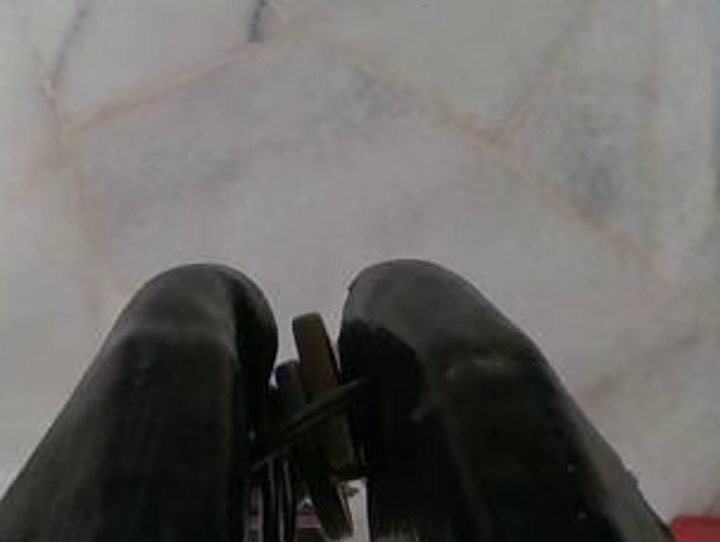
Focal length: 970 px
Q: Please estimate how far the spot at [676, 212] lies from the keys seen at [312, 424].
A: 0.645 m
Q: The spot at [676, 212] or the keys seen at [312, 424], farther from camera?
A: the spot at [676, 212]
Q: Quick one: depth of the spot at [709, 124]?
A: 0.695 m
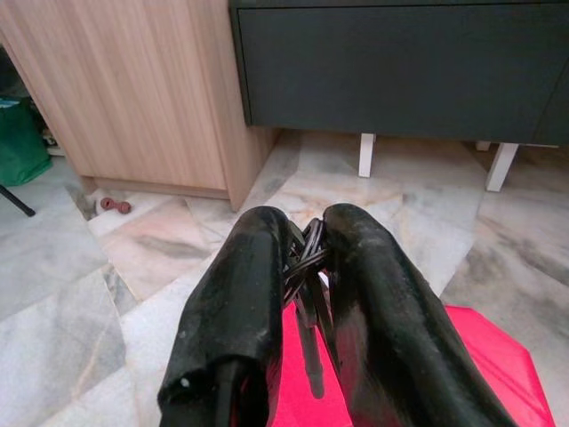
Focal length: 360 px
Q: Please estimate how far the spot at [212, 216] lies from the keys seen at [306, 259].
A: 1.034 m
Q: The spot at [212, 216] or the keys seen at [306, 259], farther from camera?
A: the spot at [212, 216]
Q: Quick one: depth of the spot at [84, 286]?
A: 0.925 m
